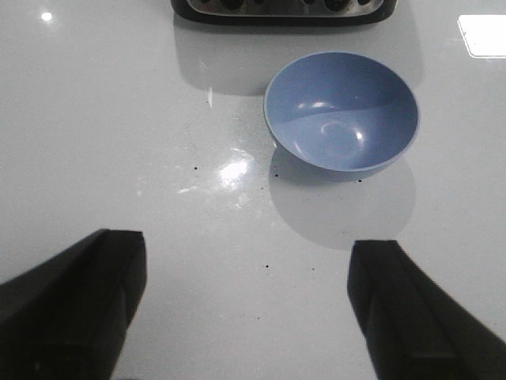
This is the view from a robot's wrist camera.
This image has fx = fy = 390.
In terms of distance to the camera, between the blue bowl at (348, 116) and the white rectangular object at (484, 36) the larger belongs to the white rectangular object.
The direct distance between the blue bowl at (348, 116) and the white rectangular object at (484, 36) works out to 21.6 cm.
